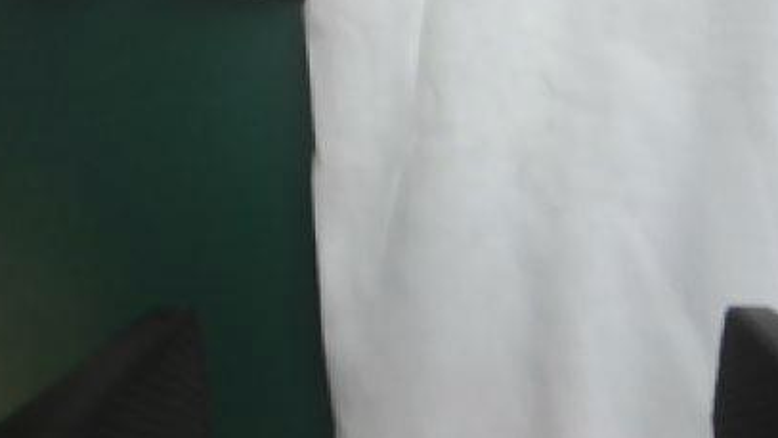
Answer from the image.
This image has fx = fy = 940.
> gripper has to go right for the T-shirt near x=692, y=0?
yes
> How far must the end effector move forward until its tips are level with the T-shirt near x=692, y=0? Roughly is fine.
Around 10cm forward.
